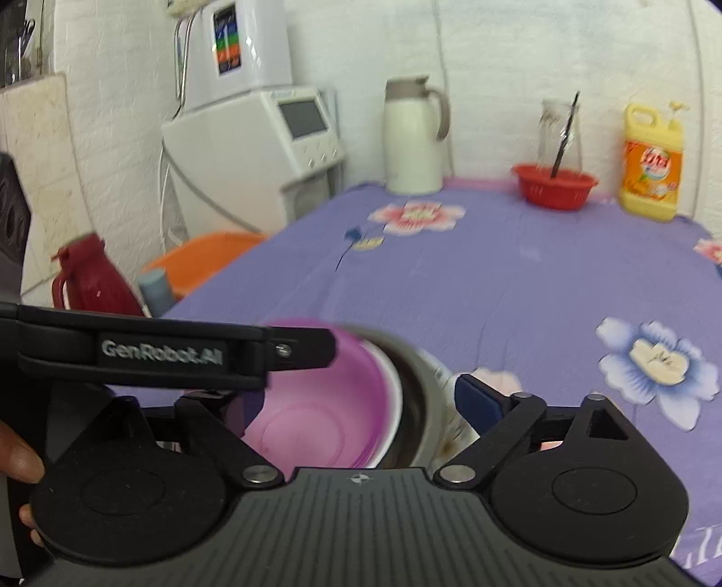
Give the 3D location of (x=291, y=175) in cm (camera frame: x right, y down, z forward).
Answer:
(-14.8, -24.7, 66.8)

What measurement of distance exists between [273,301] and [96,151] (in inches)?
30.59

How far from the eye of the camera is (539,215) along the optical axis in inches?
20.43

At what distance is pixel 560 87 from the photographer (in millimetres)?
537

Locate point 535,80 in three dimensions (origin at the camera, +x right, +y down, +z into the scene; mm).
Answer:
(380, -465, 554)

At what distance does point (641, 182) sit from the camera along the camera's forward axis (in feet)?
1.550

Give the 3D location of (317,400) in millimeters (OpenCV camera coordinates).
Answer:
(-22, 54, 165)

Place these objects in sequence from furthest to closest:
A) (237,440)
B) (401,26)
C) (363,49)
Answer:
(363,49) > (401,26) > (237,440)

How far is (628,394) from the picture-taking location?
0.188 metres

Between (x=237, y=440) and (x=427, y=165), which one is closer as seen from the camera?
(x=237, y=440)

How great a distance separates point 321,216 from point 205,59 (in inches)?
20.50

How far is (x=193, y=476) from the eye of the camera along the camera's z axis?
5.0cm

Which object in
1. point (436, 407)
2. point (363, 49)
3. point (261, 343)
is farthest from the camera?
point (363, 49)

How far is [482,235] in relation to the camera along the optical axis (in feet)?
1.509

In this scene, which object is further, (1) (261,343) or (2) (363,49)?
(2) (363,49)

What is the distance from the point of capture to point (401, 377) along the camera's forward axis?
155 mm

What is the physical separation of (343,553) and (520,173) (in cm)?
65.0

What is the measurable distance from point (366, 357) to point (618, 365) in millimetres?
220

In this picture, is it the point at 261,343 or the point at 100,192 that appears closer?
the point at 261,343

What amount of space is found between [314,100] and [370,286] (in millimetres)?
608

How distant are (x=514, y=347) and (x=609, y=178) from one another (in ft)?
2.066

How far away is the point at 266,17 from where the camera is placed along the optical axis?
1.809 feet

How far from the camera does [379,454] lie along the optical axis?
0.379 ft
